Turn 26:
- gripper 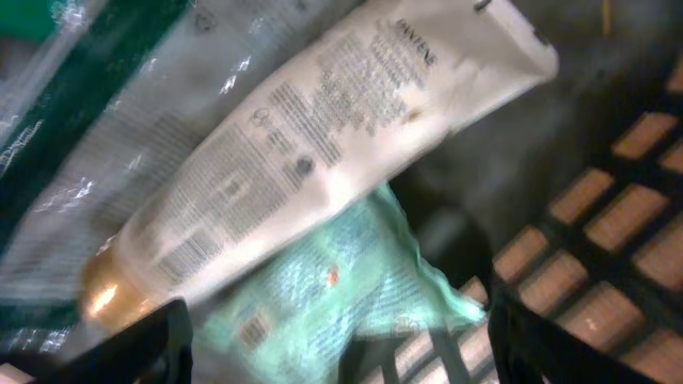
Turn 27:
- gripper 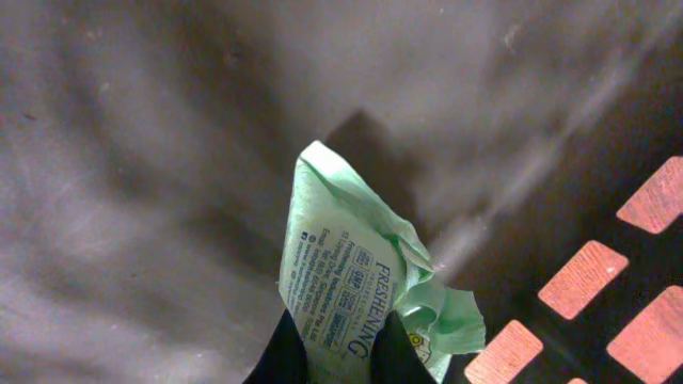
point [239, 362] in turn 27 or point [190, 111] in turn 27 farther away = point [239, 362] in turn 27
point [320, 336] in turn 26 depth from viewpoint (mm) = 166
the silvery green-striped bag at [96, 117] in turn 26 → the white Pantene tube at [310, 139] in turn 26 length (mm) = 88
